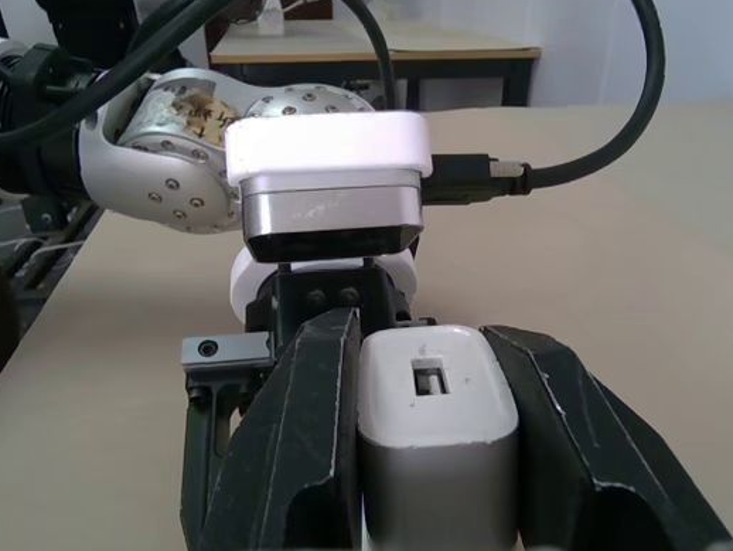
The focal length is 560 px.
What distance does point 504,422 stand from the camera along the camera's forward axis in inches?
2.90

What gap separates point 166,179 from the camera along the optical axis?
0.228 meters

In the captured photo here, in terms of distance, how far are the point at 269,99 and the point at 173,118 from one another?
0.039 meters

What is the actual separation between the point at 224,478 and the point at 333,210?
0.080 m

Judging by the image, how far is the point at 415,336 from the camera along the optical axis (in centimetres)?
9.3

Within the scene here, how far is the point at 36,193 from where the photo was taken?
0.840 ft

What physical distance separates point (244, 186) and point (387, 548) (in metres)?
0.087

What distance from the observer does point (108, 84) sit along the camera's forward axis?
0.494 ft

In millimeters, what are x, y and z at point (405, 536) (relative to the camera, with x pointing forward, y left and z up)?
(75, -5, -35)

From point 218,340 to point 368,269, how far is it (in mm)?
50

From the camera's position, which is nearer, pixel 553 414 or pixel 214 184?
pixel 553 414

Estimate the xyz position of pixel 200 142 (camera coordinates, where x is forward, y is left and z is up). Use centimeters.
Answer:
(22.3, 6.6, 5.3)

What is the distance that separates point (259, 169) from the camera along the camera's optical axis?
128 mm

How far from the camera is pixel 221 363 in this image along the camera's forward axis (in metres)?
0.156

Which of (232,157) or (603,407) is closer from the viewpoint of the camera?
(603,407)

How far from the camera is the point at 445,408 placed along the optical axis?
0.251 ft

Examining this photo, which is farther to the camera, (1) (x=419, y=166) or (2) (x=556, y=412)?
(1) (x=419, y=166)
